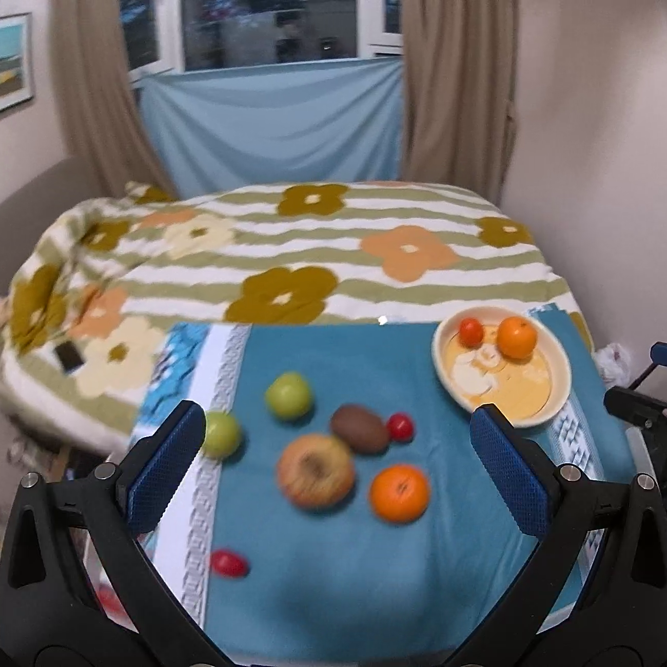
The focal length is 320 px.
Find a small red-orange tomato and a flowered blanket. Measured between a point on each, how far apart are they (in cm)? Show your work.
Small red-orange tomato: pixel (471, 332), depth ≈ 39.5 cm
Flowered blanket: pixel (290, 257), depth ≈ 89.8 cm
Gap in the image plane ≈ 36.8 cm
Depth gap = 89.8 − 39.5 = 50.3 cm
Distance = √(gap in the image plane² + depth gap²) = √(36.8² + 50.3²) = 62.3 cm
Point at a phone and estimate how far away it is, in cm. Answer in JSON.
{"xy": [70, 355], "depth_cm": 62.5}
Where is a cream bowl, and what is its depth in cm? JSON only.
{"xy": [554, 406], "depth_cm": 30.5}
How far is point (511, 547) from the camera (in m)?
0.219
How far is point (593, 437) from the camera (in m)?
0.291
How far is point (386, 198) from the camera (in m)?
1.138
